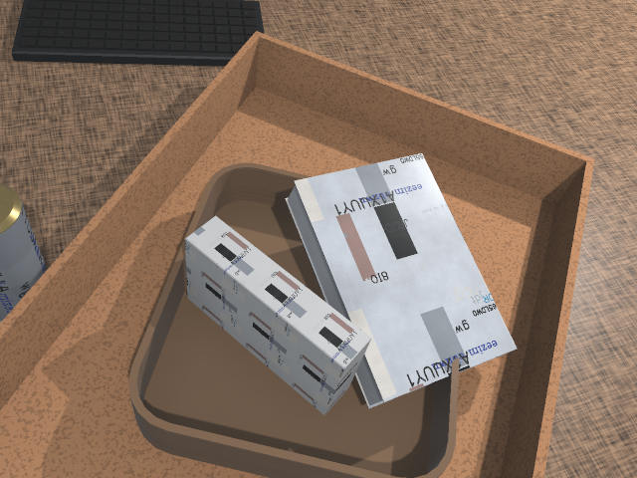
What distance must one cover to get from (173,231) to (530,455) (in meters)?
0.374

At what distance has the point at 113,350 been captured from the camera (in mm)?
513

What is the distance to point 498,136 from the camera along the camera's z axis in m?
0.660

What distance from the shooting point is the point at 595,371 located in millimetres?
573

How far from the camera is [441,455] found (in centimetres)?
45.6

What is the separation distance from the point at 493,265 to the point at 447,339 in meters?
0.159

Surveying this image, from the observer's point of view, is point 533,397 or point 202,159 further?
point 202,159

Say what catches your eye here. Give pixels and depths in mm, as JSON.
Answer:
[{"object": "box", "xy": [273, 314], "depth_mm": 452}, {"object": "book", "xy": [398, 274], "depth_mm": 512}, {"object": "keyboard", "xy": [135, 31], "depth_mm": 751}]

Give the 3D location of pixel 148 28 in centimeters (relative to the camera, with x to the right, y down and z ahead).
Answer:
(-21.4, -26.5, 75.8)

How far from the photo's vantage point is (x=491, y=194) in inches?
27.20

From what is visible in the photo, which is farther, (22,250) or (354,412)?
(354,412)

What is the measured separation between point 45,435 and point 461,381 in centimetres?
34.9

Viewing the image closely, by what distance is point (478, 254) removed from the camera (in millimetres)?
635

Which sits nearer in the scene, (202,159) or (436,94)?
(202,159)

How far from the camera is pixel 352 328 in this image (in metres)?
0.450

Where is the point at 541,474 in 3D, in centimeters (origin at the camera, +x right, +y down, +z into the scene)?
(15.9, 16.7, 42.8)

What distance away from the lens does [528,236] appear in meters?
0.661

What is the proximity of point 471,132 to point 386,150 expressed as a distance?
0.099m
